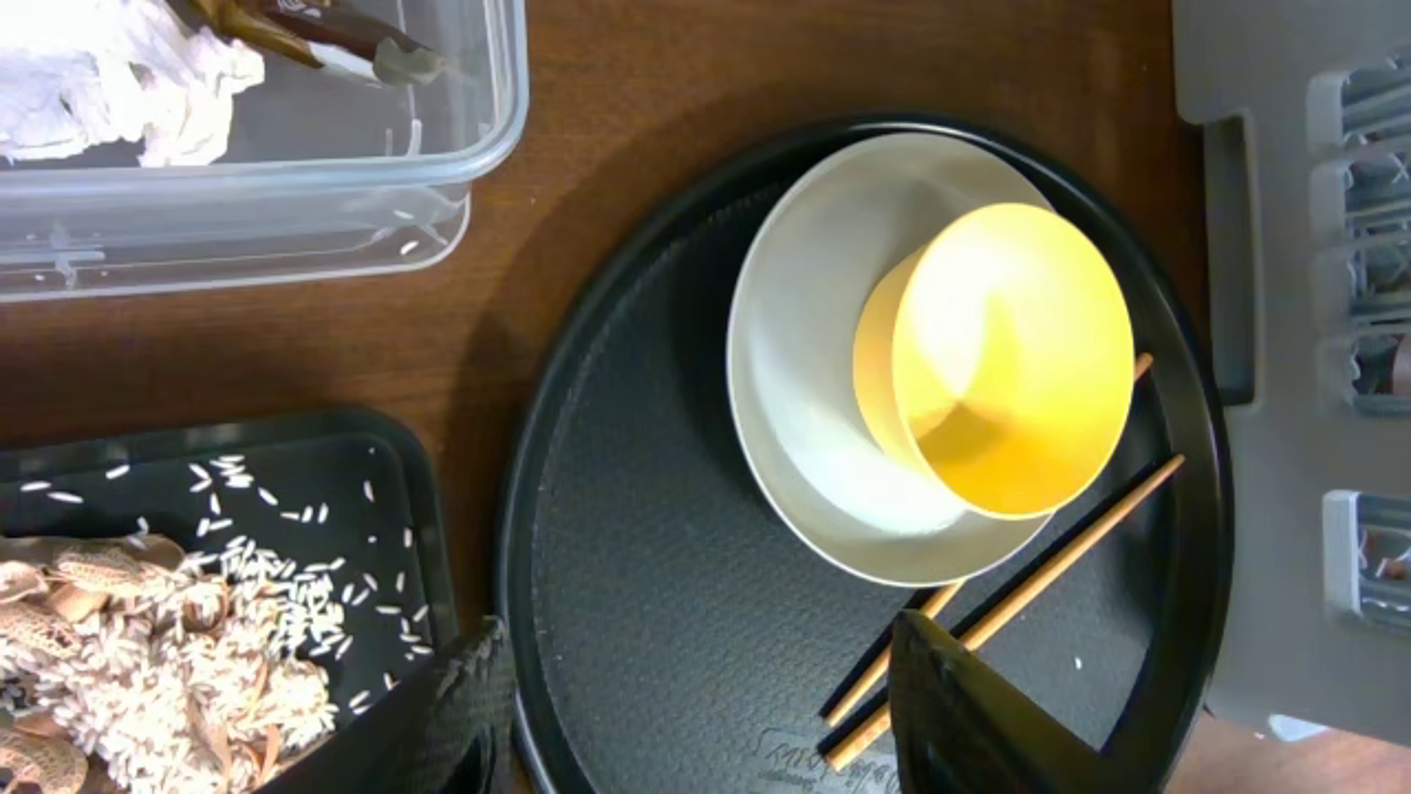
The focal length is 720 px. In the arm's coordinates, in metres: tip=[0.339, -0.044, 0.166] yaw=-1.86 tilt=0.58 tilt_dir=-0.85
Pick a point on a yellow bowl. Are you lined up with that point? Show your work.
Yellow bowl: at (993, 342)
Where the gripper would land: (543, 503)
Offset right in the picture ≈ 0.199 m
Offset up in the picture ≈ 0.067 m
Picture right, in the arm's axes = (cos(yaw), sin(yaw)) = (cos(-1.86), sin(-1.86)) = (-0.285, -0.958)
Picture up, in the arm's axes = (-sin(yaw), cos(yaw)) = (0.958, -0.285)
Move = offset right × picture right + offset up × picture up = 0.199 × (-0.285, -0.958) + 0.067 × (0.958, -0.285) = (0.007, -0.210) m
Target = tip + move = (0.339, -0.044) + (0.007, -0.210) = (0.346, -0.254) m
Distance to move = √(0.007² + (-0.210)²) = 0.210 m
Lined up (within 0.02 m)? 0.210 ≥ 0.02, so no
